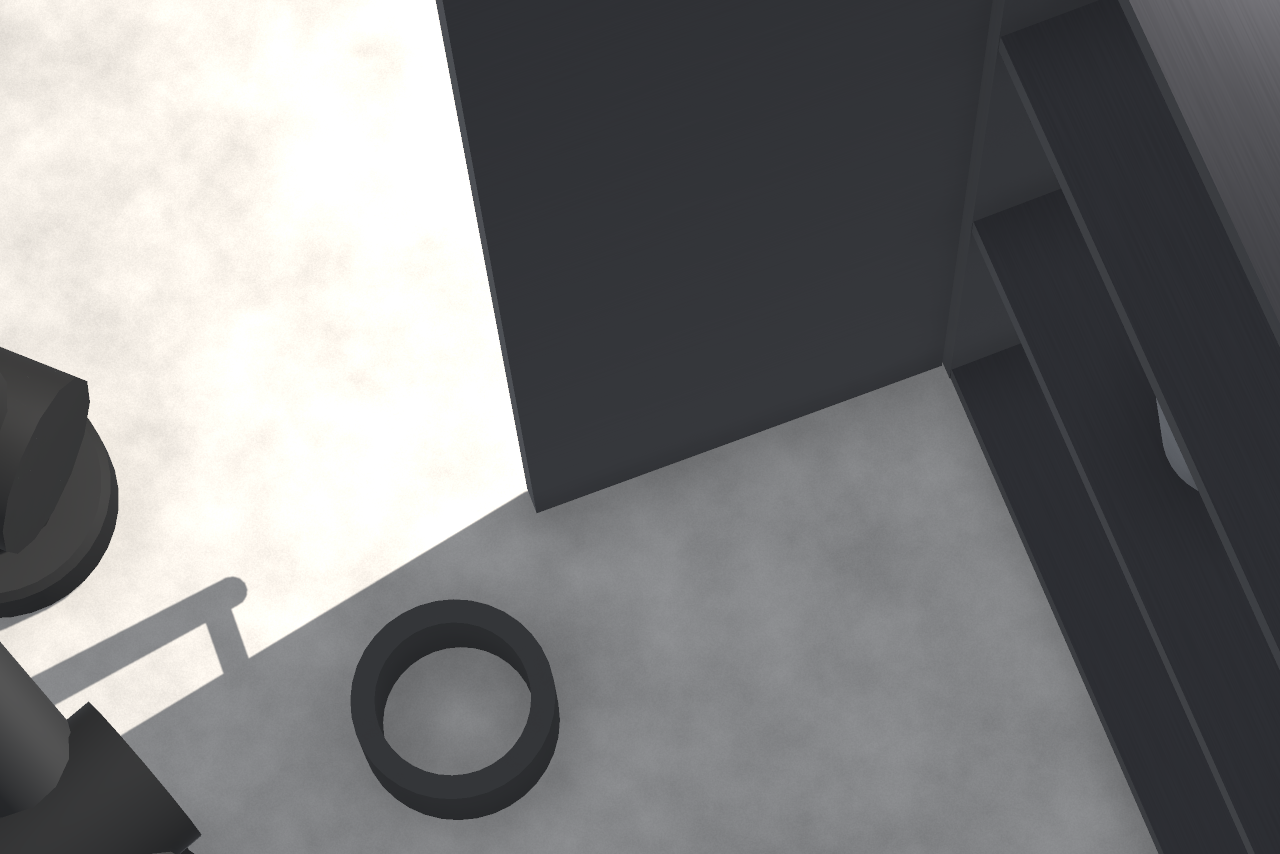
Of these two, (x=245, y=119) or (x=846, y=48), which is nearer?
(x=846, y=48)

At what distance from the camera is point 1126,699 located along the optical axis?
197.0 centimetres

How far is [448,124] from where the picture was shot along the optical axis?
2086 mm

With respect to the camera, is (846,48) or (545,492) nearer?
(846,48)

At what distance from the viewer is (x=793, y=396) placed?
199.3cm

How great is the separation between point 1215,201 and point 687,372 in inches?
21.55

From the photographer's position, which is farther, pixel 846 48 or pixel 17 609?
pixel 17 609

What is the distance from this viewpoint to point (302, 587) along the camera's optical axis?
201.3 centimetres

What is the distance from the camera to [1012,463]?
200.8 centimetres

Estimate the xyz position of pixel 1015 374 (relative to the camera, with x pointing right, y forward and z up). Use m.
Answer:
(0.189, 2.022, 0.026)

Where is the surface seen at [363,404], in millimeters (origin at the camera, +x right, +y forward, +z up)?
(-141, 2041, 11)

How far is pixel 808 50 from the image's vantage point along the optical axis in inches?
62.13

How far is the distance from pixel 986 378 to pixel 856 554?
111mm

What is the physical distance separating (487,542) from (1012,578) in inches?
10.37

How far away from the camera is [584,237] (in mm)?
1680

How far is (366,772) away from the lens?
198.3 cm

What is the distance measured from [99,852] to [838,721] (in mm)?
546

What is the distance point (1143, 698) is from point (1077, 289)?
0.256 meters

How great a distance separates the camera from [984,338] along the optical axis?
1.996 metres

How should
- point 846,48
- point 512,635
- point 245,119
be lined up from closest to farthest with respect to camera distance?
point 846,48 < point 512,635 < point 245,119

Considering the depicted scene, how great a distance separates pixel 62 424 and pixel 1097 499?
49.1 centimetres

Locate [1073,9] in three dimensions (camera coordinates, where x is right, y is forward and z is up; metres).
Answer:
(0.175, 1.623, 0.169)

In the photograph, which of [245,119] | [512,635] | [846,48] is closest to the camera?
[846,48]
